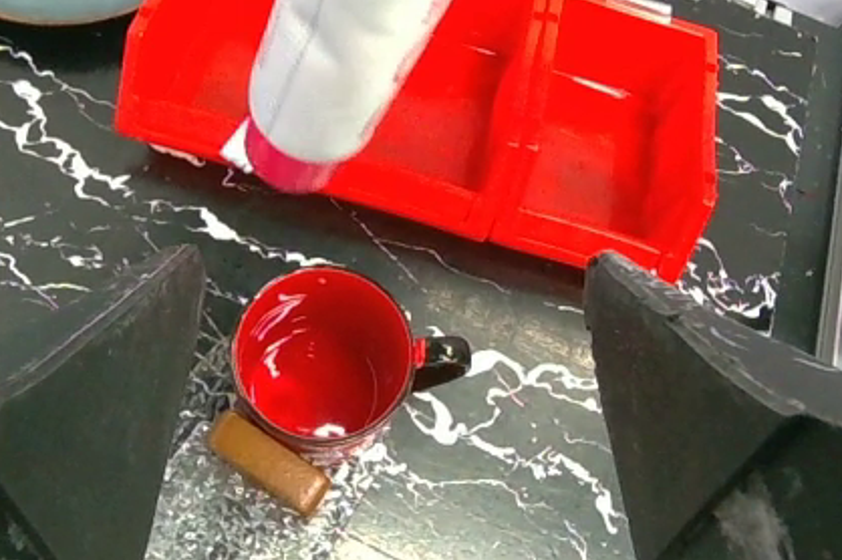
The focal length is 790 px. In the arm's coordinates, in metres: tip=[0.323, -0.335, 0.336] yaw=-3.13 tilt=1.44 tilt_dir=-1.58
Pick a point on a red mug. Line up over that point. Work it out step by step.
Red mug: at (327, 353)
Where the gripper would land: (313, 500)
Error right in the picture ≈ 0.006 m
Error up in the picture ≈ 0.091 m
Picture right, in the arm's axes = (cos(yaw), sin(yaw)) = (cos(-3.13), sin(-3.13)) = (-1.000, -0.012)
Picture up, in the arm's axes = (-sin(yaw), cos(yaw)) = (0.012, -1.000)
Move = error right × picture right + error up × picture up = 0.006 × (-1.000, -0.012) + 0.091 × (0.012, -1.000) = (-0.005, -0.091) m
Target = tip + move = (0.323, -0.335) + (-0.005, -0.091) = (0.318, -0.426) m
Length of the move = √((-0.005)² + (-0.091)²) = 0.091 m
Already lined up (within 0.02 m)? 0.091 ≥ 0.02, so no
